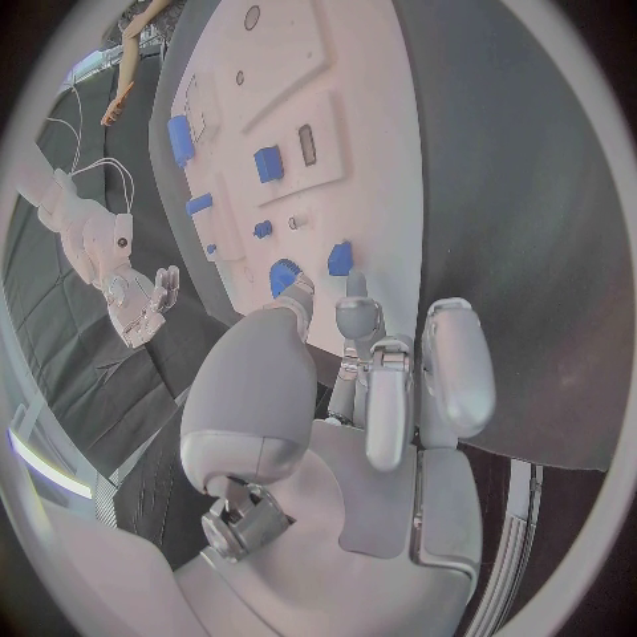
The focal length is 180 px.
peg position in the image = (340, 259)
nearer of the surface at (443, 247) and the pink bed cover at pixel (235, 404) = not visible
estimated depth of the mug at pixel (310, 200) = not visible
